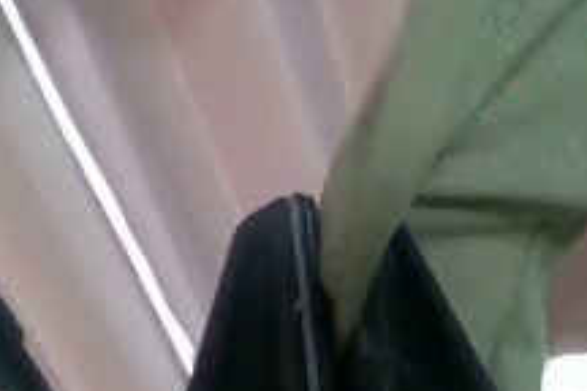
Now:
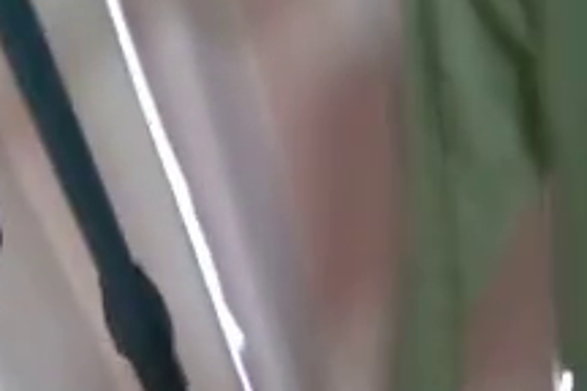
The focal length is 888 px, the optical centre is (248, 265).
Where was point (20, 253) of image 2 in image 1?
out of view
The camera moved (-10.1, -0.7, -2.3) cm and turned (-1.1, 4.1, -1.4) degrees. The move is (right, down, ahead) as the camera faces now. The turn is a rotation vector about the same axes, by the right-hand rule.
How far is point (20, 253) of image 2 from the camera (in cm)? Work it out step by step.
Same point in image 1: out of view, so can't triangulate
Estimated depth ≈ 65.5 cm
